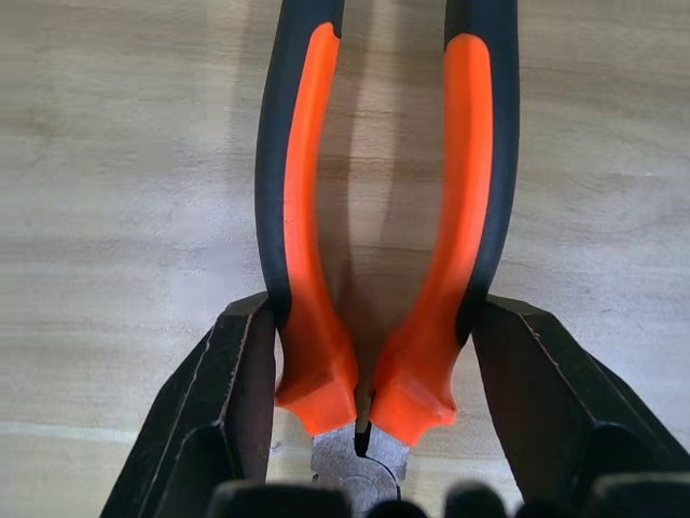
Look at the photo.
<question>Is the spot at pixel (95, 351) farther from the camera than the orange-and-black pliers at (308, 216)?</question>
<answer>Yes</answer>
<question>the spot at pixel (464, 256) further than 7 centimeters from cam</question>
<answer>Yes</answer>
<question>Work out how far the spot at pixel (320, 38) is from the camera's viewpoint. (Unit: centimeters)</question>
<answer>Roughly 8.4 centimeters.</answer>
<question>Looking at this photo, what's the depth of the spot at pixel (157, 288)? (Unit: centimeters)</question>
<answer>Its depth is about 11.2 centimeters.</answer>
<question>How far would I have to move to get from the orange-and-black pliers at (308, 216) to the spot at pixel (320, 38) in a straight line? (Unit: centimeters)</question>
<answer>It's about 3.5 centimeters.</answer>
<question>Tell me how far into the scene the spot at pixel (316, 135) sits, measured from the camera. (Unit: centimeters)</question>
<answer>I'd estimate 8.9 centimeters.</answer>
